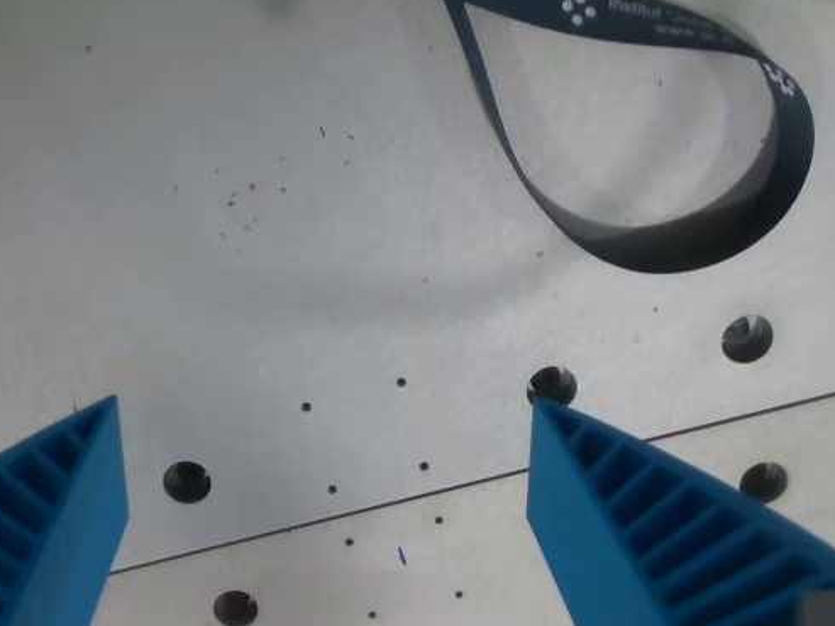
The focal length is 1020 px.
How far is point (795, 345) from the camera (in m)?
0.368
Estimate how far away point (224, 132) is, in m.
0.331
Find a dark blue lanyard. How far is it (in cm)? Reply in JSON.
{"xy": [705, 237], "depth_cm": 34.6}
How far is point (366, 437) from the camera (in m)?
0.381
